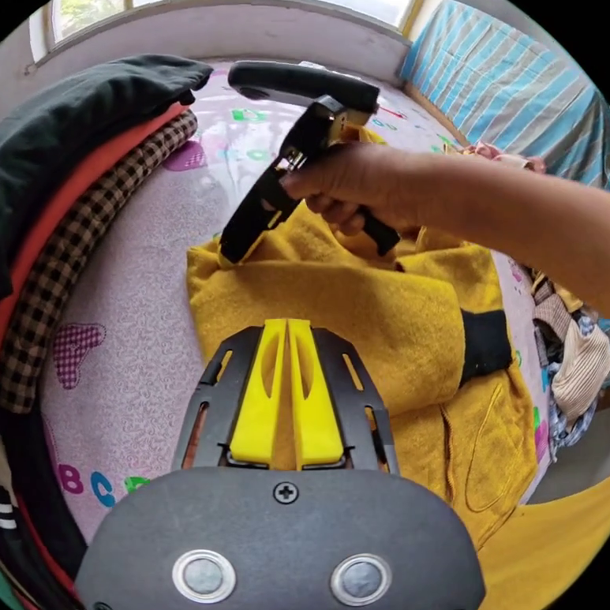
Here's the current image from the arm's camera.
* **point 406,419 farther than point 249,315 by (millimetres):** 34
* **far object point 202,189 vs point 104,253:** point 202,189
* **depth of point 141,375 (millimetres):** 197
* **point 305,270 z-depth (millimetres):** 227
